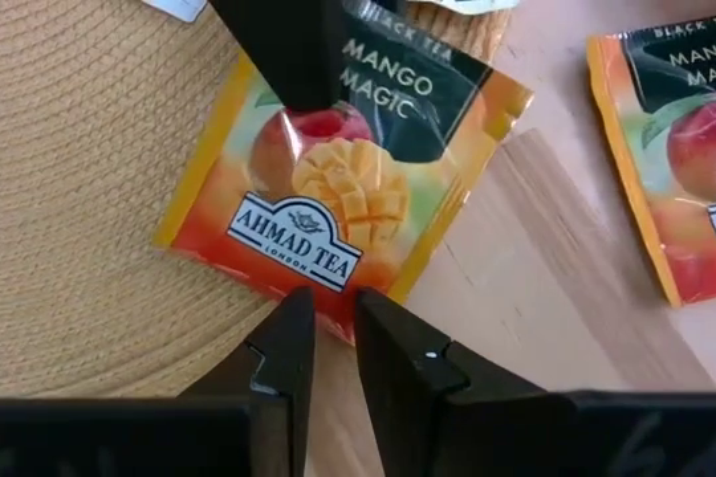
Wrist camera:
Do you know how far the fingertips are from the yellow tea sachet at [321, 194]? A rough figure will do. approx. 0.03 m
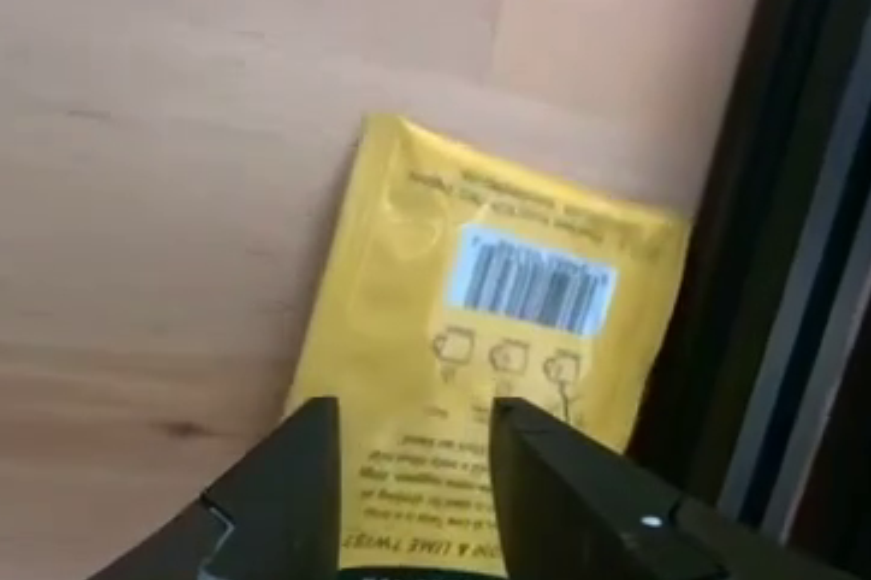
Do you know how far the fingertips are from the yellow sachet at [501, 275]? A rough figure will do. approx. 0.03 m
